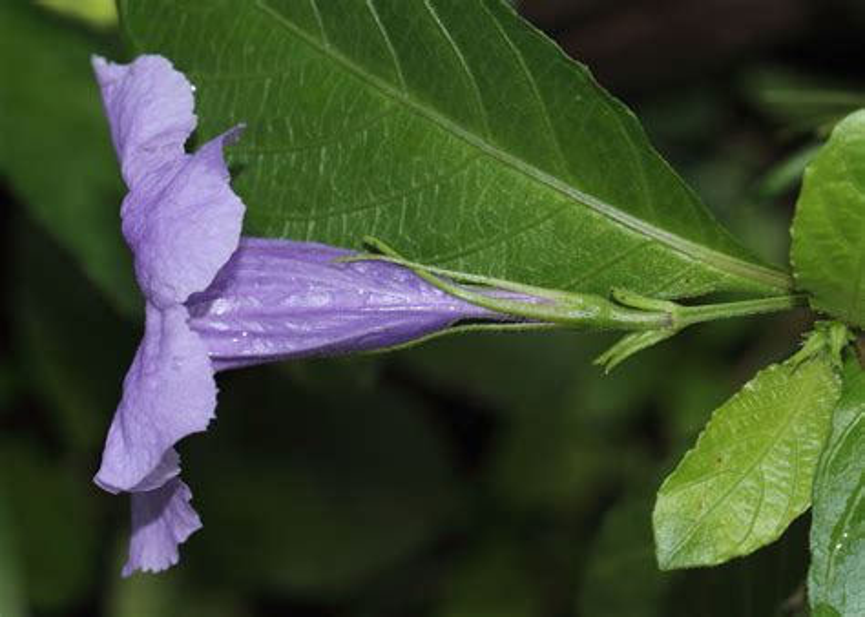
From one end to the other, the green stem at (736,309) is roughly 1.1 cm.
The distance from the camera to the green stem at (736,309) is 17.6 cm.
